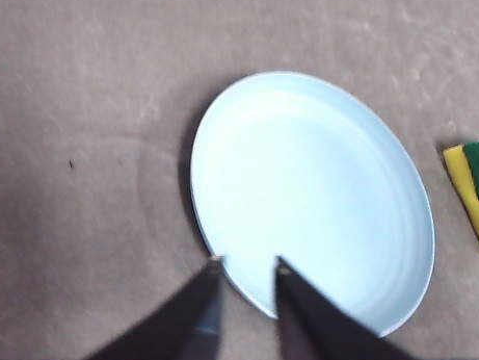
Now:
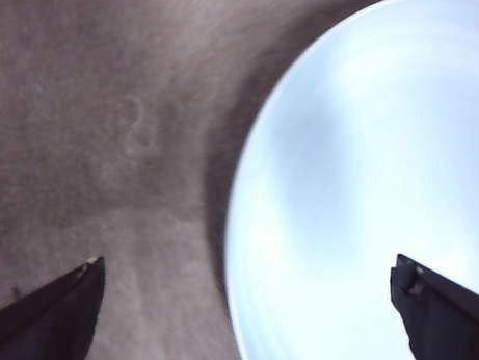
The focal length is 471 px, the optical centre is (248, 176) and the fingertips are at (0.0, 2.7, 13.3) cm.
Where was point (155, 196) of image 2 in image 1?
[153, 137]
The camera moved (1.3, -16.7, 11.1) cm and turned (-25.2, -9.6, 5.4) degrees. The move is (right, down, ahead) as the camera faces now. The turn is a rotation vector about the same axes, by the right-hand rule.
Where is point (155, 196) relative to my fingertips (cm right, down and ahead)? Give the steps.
Same point in image 1: (153, 137)
Lens distortion: small
With the camera's turn undone = (153, 137) rotated by (25.2, 9.6, -5.4) degrees = (212, -85)
Shift in y = -85 - 196 = -281 px
Pixels from centre = -85 - 176 = -261 px
Depth = (focal length × move down - pixels from centre × move ahead) / shift = (471 × (-16.7) - (-261) × 11.1) / (-281) = (-7865.7 - (-2897.1)) / (-281) = -4968.6 / (-281) = 17.7 cm
Right of the camera = (x - centre x) × depth / focal length = (155 - 248) × 17.7 / 471 = -3.5 cm
Down from the camera = (y - centre y) × depth / focal length = (196 - 176) × 17.7 / 471 = 0.8 cm
From the fingertips = (right, down, depth) - fingertips = (-3.5, 0.8, 17.7) - (0.0, 2.7, 13.3) = (-3.5, -1.9, 4.4) cm
Between the fingers? no
